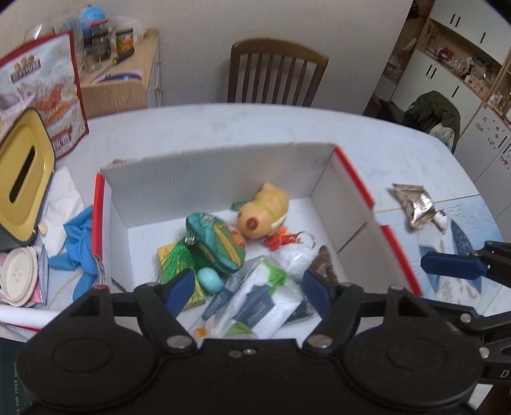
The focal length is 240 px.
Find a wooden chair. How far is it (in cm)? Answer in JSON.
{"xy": [275, 77], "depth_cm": 105.8}
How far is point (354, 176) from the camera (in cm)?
26.3
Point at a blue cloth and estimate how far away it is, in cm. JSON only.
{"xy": [80, 249], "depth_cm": 22.7}
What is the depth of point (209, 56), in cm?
88.6
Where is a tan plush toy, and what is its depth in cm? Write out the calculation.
Pixel: (265, 213)
Endpoints: (250, 200), (278, 228)
Span in pixels = sqrt((278 - 250)^2 + (228 - 200)^2) = 40 px
Physical span: about 4.6 cm
Distance = focal length * physical span / span in pixels = 240 * 4.6 / 40 = 27.6 cm
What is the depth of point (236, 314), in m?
0.200
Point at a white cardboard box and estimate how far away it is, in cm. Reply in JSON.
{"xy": [207, 178], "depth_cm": 27.2}
